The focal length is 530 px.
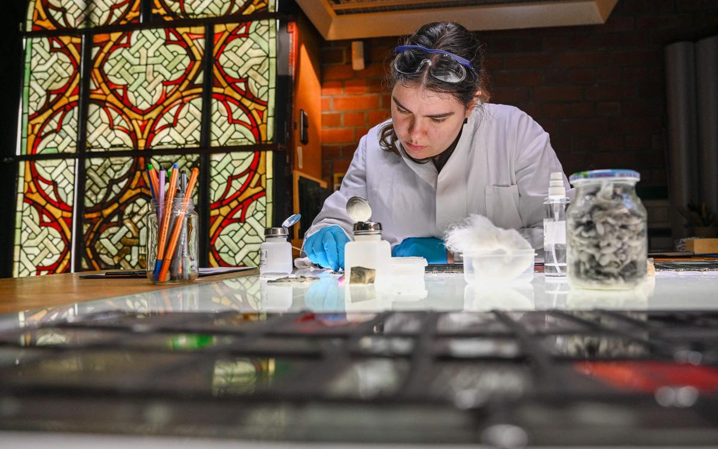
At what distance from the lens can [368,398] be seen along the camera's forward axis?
0.86ft

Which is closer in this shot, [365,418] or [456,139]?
[365,418]

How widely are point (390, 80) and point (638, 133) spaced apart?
2.25 meters

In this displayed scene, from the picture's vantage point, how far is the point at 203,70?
331cm

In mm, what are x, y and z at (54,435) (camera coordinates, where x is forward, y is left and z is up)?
(244, 140, -97)

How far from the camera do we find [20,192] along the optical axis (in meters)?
3.43

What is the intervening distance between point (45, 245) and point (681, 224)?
399cm

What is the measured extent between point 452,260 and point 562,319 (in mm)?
1158

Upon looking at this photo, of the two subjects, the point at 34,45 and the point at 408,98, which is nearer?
the point at 408,98

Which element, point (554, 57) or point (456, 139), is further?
point (554, 57)

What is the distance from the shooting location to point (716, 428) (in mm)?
233

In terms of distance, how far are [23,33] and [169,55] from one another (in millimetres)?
1035

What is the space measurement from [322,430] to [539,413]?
4.0 inches

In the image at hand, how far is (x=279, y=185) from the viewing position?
3.17 meters

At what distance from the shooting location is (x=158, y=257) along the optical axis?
43.5 inches

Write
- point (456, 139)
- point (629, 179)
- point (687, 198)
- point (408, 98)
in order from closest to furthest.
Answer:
point (629, 179), point (408, 98), point (456, 139), point (687, 198)

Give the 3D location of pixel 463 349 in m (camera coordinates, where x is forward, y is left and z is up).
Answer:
(0.37, -0.07, -0.09)

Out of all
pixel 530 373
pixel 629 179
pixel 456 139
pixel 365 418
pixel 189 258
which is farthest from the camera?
pixel 456 139

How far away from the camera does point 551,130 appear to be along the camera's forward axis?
11.3 ft

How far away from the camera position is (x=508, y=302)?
71 centimetres

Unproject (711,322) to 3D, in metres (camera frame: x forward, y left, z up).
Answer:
(0.47, -0.32, -0.09)

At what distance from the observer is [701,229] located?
9.43 ft

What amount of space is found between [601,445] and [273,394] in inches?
6.0
